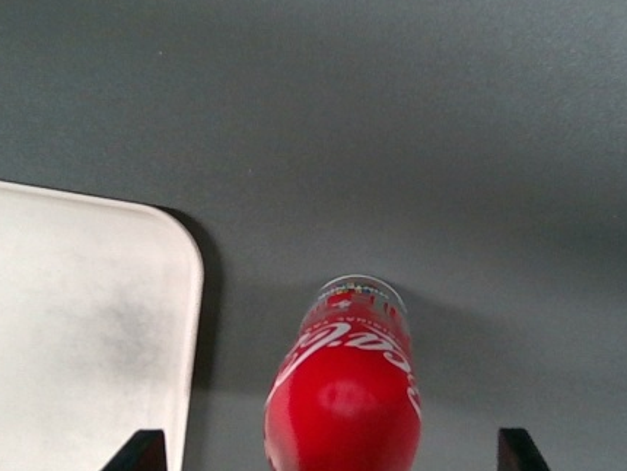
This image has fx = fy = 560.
Range to the cream-white tray at pixel (18,333)? Answer in centimetres.
=> Roughly 30 cm
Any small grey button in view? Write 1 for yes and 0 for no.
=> 0
Where in the image do you see a red label, and how far from the camera (in centimetres)?
=> (339,400), 15 cm
